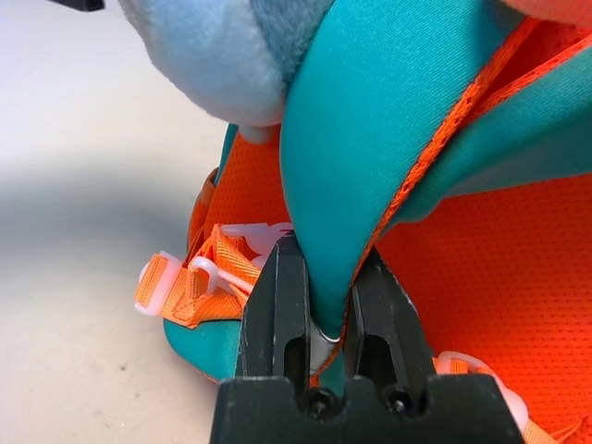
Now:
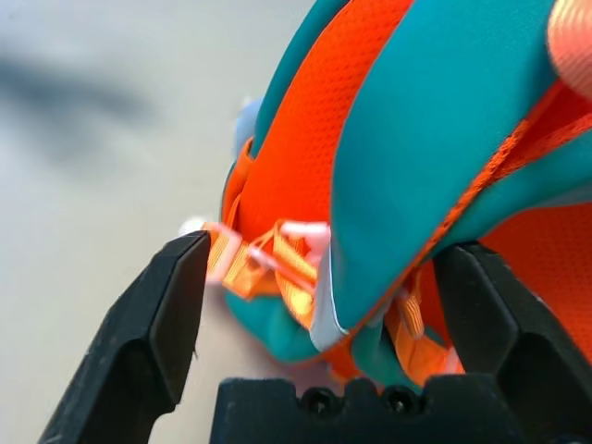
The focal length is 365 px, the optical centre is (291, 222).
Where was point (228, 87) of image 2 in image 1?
[153, 123]
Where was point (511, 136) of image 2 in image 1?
[478, 79]
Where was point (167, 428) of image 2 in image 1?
out of view
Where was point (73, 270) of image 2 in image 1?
out of view
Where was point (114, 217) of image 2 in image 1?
[33, 272]
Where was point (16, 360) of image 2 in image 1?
out of view
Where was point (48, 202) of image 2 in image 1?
out of view
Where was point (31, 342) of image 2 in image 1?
out of view
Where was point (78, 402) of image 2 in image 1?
on the gripper
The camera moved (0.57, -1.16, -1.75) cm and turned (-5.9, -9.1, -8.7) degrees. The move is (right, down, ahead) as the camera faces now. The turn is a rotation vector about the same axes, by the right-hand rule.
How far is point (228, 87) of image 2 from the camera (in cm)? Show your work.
In image 1: (153, 123)
Lens distortion: small
With the camera's turn undone = (153, 123) rotated by (5.9, 9.1, 8.7) degrees = (231, 71)
Disparity in y = 71 - 87 = -16 px
Pixels from centre = 71 - 222 = -151 px
Depth = (focal length * move down - pixels from centre * move ahead) / disparity = (365 * (-1.16) - (-151) * (-1.75)) / (-16) = (-423.4 - 264.25) / (-16) = -687.65 / (-16) = 43.0 cm
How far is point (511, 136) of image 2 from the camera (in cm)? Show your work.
In image 1: (478, 79)
Lens distortion: small
With the camera's turn undone = (478, 79) rotated by (5.9, 9.1, 8.7) degrees = (597, 55)
Disparity in x = 597 - 511 = 86 px
Pixels from centre = 597 - 291 = 306 px
Depth = (focal length * move right - pixels from centre * move ahead) / disparity = (365 * 0.57 - 306 * (-1.75)) / 86 = (208.05 - (-535.5)) / 86 = 743.55 / 86 = 8.6 cm
